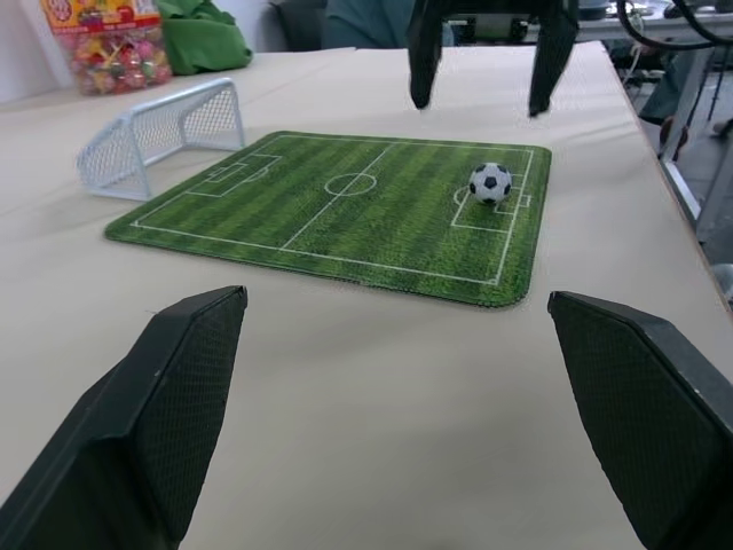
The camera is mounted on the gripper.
Query: What depth does the camera see the spot at (565,20) at, in inches?
Result: I'd estimate 9.7 in.
Query: The spot at (701,387) vs the spot at (320,175): is the first one farther from the camera? Reply YES or NO.
Result: NO.
Query: Using depth, how far is the spot at (372,351) from the spot at (565,20), in inches?
Result: Estimated: 8.5 in.
Query: how far away is the spot at (607,422) from the camera in this shot
Measure in inches.
Result: Approximately 3.1 in.
Query: How far do you reckon the spot at (607,422) is from the spot at (631,496), in inches?
Result: Somewhere around 0.5 in.
Query: What's the camera depth reading for the spot at (372,351), in inches?
Result: I'd estimate 6.5 in.
Query: Could you estimate how far the spot at (363,309) is from the camera, in inches?
Result: It's about 7.3 in away.
Query: How much is the distance from the spot at (320,175) to the spot at (701,387), in inches?
Result: Straight line: 10.9 in.
